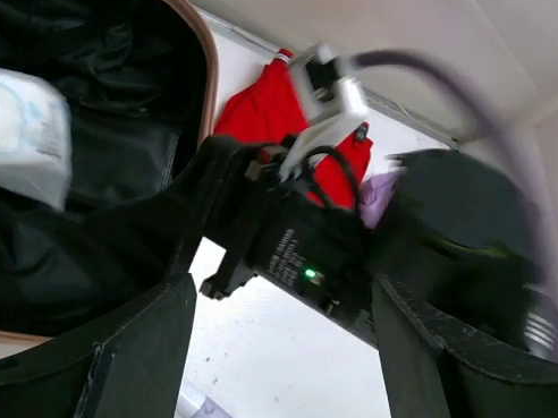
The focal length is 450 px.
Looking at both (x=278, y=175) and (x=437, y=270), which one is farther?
(x=278, y=175)

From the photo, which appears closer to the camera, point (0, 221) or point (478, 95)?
point (0, 221)

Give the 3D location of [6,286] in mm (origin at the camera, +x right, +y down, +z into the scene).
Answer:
(-251, 71, 414)

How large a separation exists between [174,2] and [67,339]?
0.523 meters

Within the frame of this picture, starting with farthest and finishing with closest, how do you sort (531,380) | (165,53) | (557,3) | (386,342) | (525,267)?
1. (557,3)
2. (165,53)
3. (525,267)
4. (386,342)
5. (531,380)

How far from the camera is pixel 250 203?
0.721ft

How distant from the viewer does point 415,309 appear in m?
0.105

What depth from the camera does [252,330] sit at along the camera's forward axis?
22.56 inches

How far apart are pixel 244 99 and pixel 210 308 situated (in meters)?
0.303

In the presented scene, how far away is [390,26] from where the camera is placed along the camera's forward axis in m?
0.759

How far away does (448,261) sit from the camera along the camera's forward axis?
0.541 ft

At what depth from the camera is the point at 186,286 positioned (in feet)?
0.464

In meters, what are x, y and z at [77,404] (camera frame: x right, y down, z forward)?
(-0.033, 0.033, 0.073)

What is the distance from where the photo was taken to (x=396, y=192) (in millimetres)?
177

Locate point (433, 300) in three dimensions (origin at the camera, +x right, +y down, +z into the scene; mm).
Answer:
(65, 39, 182)

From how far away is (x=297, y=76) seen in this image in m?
0.225

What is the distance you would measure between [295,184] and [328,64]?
0.060 m

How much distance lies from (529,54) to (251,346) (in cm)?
73.4

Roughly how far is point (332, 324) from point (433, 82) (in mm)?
543

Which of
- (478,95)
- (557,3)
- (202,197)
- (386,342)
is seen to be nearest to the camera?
(386,342)

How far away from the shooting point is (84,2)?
0.526m
